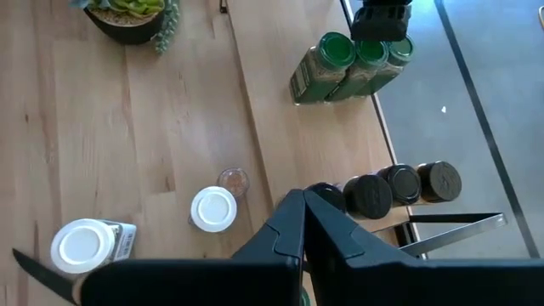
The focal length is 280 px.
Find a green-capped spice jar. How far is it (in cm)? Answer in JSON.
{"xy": [320, 72], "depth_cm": 31.6}
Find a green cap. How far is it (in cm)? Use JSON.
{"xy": [335, 47], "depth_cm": 30.5}
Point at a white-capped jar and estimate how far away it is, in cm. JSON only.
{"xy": [93, 241], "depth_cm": 23.6}
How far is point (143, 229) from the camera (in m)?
0.343
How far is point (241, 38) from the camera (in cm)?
39.8
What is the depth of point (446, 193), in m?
0.293
